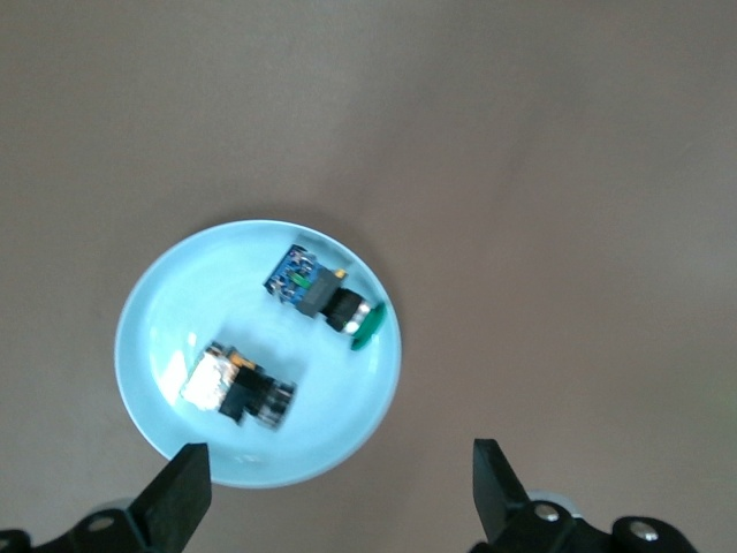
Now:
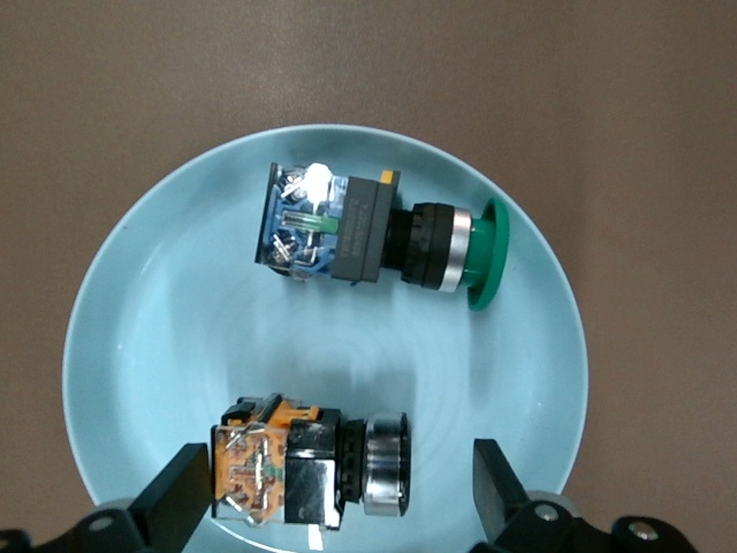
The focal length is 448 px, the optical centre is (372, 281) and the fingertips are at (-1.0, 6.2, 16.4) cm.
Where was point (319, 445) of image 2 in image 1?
[249, 382]
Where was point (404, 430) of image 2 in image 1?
[292, 391]
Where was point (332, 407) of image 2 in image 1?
[260, 365]
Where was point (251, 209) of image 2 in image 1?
[266, 248]
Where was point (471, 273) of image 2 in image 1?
[357, 333]
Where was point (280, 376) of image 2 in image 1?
[239, 338]
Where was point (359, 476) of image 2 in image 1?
[262, 403]
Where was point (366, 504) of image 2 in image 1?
[259, 418]
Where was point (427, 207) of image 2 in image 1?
[352, 295]
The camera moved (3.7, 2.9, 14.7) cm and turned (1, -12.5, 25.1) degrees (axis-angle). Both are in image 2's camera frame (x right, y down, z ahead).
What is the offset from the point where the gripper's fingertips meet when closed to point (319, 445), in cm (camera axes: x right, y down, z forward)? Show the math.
Same point in image 1: (249, 382)
Lens distortion: small
Without the rotation = (249, 382) rotated by (-1, 12.5, -25.1) degrees = (401, 409)
Disparity in x = 401 - 319 = 82 px
Pixels from centre = 401 - 372 = 29 px
Depth = (focal length * move right - pixels from centre * move ahead) / disparity = (448 * 3.7 - 29 * 14.7) / 82 = (1657.6 - 426.3) / 82 = 1231.3 / 82 = 15.0 cm
Right of the camera = (x - centre x) * depth / focal length = (319 - 372) * 15.0 / 448 = -1.8 cm
Down from the camera = (y - centre y) * depth / focal length = (445 - 281) * 15.0 / 448 = 5.5 cm
Offset = (right, down, depth) - fingertips = (-1.8, 5.5, 15.0) - (-1.0, 6.2, 16.4) = (-0.8, -0.7, -1.4) cm
Would the fingertips close on that exact spot? yes
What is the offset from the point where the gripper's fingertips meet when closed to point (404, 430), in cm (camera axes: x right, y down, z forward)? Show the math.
Same point in image 1: (292, 391)
Lens distortion: small
Without the rotation = (292, 391) rotated by (-1, 12.5, -25.1) degrees = (443, 401)
Disparity in x = 443 - 404 = 39 px
Pixels from centre = 443 - 372 = 71 px
Depth = (focal length * move right - pixels from centre * move ahead) / disparity = (448 * 3.7 - 71 * 14.7) / 39 = (1657.6 - 1043.7) / 39 = 613.9 / 39 = 15.7 cm
Right of the camera = (x - centre x) * depth / focal length = (404 - 372) * 15.7 / 448 = 1.1 cm
Down from the camera = (y - centre y) * depth / focal length = (430 - 281) * 15.7 / 448 = 5.2 cm
Offset = (right, down, depth) - fingertips = (1.1, 5.2, 15.7) - (-1.0, 6.2, 16.4) = (2.1, -1.0, -0.7) cm
Would the fingertips close on that exact spot? maybe
